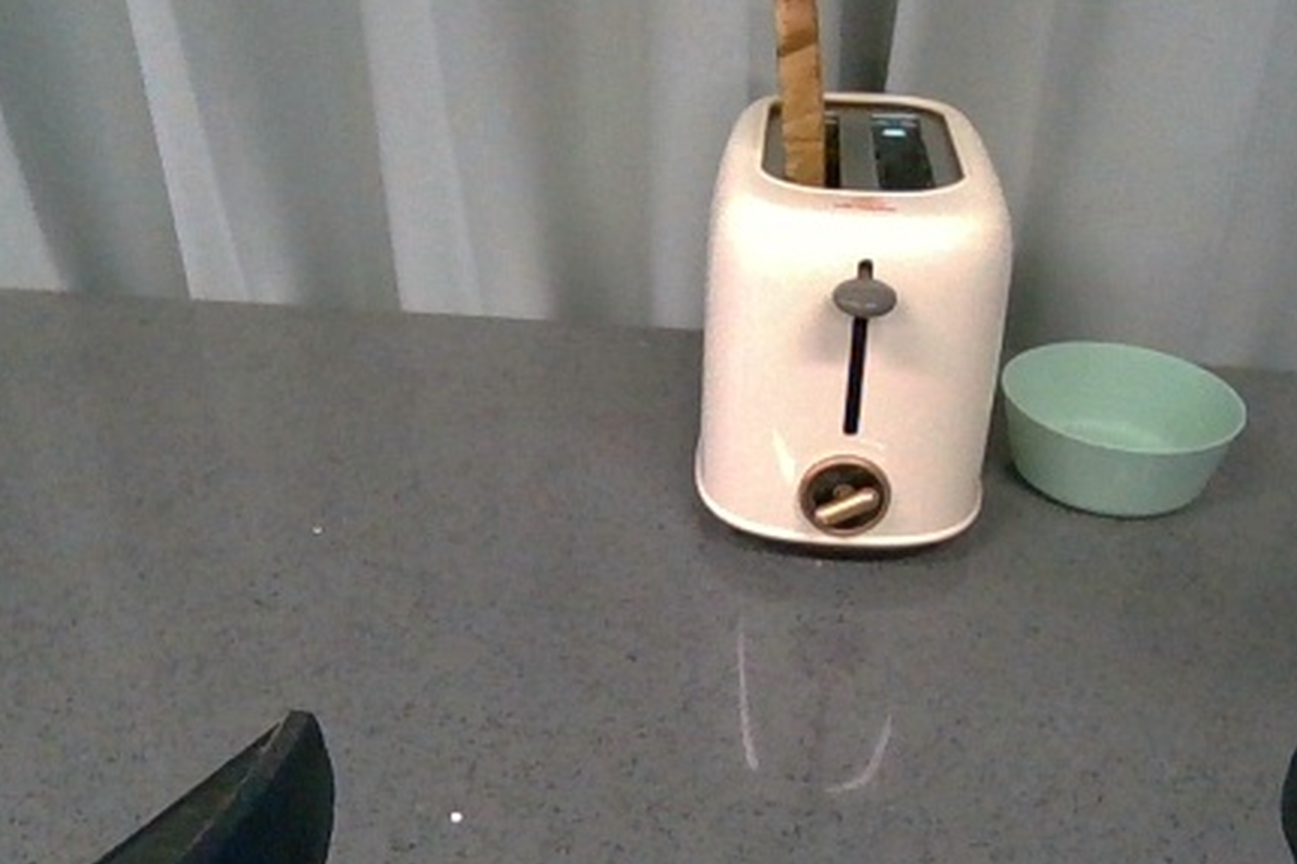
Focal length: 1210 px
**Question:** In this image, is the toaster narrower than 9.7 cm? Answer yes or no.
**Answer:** No

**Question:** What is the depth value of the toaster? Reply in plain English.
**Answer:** I'd say 46.6 cm.

